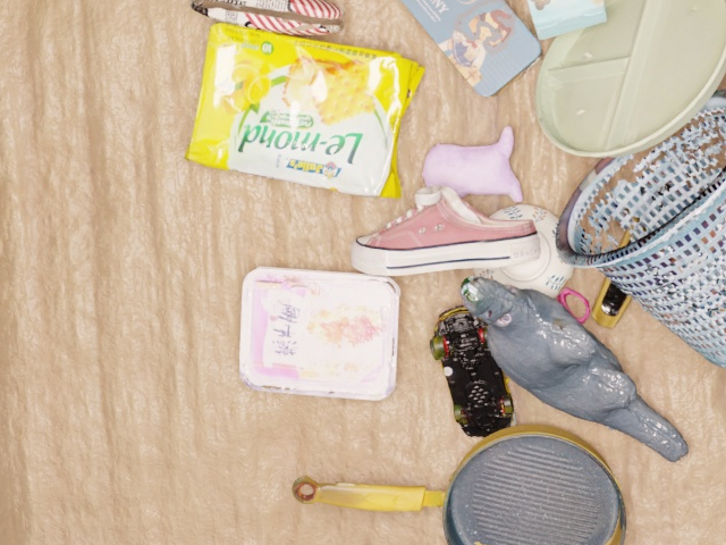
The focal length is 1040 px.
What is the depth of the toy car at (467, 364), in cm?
113.9
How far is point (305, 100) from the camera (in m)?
1.095
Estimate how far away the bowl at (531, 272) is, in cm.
110.8
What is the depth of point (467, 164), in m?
1.109
